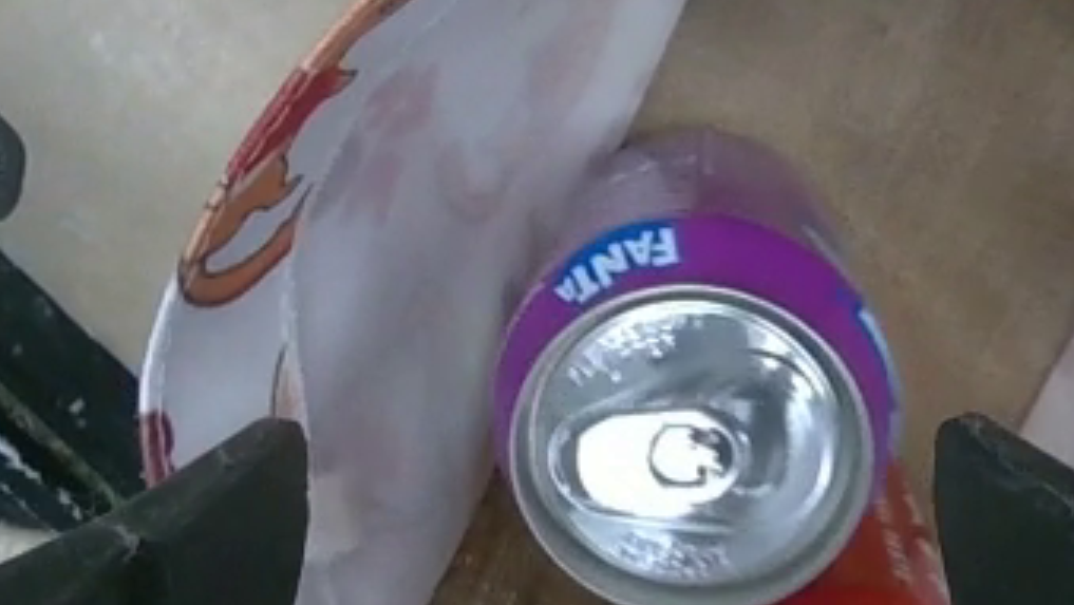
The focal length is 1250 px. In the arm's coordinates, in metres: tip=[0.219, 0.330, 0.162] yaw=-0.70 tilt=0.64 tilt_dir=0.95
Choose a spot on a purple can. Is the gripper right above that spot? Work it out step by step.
Purple can: at (695, 384)
Where the gripper would land: (634, 360)
Error right in the picture ≈ 0.008 m
Error up in the picture ≈ -0.004 m
Picture right, in the arm's axes = (cos(yaw), sin(yaw)) = (cos(-0.70), sin(-0.70)) = (0.765, -0.644)
Picture up, in the arm's axes = (-sin(yaw), cos(yaw)) = (0.644, 0.765)
Move = error right * picture right + error up * picture up = 0.008 * (0.765, -0.644) + (-0.004) * (0.644, 0.765) = (0.004, -0.008) m
New position = tip + move = (0.219, 0.330) + (0.004, -0.008) = (0.223, 0.322) m
Length of the move = sqrt(0.004^2 + (-0.008)^2) = 0.009 m
Lined up (within 0.02 m)? 0.009 < 0.02, so yes
